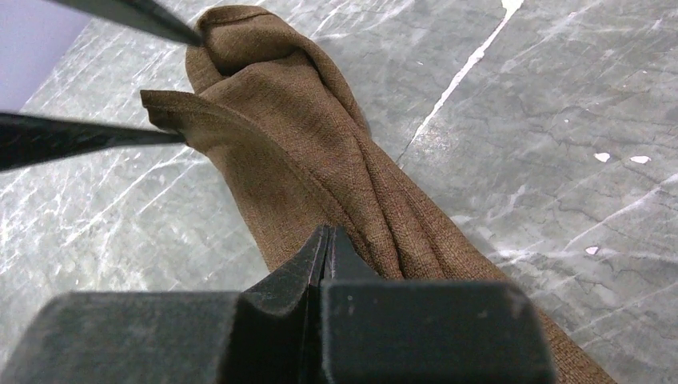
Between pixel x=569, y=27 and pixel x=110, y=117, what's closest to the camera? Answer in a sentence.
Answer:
Pixel x=569, y=27 is nearer the lens.
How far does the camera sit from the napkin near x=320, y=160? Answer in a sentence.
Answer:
It's roughly 16.4 cm from the lens.
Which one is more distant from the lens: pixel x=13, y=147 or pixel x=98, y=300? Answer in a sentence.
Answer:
I'd go with pixel x=13, y=147.
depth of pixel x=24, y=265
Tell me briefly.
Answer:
Estimated at 29.7 cm.
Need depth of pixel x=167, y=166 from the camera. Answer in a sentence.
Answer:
The depth is 25.2 cm.
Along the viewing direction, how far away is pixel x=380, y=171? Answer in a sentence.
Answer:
The camera is 15.1 cm from pixel x=380, y=171.
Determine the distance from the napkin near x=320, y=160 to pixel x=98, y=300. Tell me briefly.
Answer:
Close to 13.4 cm.
